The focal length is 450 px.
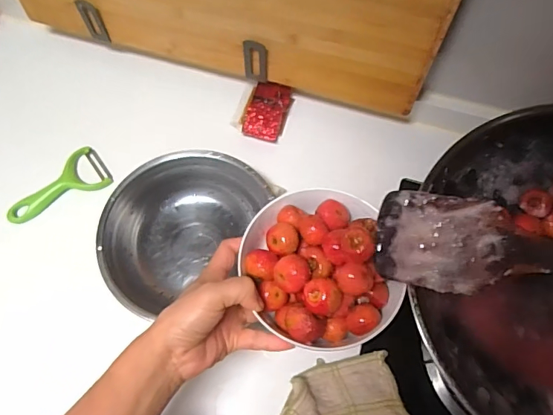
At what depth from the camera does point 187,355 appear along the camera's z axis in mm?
348

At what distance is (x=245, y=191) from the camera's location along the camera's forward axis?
541 mm

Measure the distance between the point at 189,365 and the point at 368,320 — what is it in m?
0.148

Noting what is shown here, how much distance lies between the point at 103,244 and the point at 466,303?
38.3cm

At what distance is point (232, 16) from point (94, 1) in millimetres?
193

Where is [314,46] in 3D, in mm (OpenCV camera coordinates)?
(44, -187, 525)

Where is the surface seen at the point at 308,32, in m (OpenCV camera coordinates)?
(0.035, -0.197, 0.507)

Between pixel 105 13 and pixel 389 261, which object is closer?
pixel 389 261

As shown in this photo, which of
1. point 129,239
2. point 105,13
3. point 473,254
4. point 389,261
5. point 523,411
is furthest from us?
point 105,13

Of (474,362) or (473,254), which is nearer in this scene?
(473,254)

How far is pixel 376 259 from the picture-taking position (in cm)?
34.3

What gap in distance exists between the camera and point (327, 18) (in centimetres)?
48.3

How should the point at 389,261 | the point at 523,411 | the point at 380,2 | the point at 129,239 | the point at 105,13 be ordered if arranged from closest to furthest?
the point at 389,261 < the point at 523,411 < the point at 380,2 < the point at 129,239 < the point at 105,13

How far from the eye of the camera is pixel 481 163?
45.9 centimetres

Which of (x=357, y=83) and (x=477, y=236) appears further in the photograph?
(x=357, y=83)

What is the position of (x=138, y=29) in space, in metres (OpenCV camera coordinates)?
(-0.183, -0.236, 0.587)

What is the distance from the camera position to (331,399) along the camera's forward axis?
47.2 centimetres

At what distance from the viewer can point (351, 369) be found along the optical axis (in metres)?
0.482

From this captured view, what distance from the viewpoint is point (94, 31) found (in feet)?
1.980

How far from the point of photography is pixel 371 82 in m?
0.547

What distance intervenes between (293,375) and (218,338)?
0.145m

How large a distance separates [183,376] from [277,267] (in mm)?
113

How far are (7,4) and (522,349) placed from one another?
84.0 centimetres
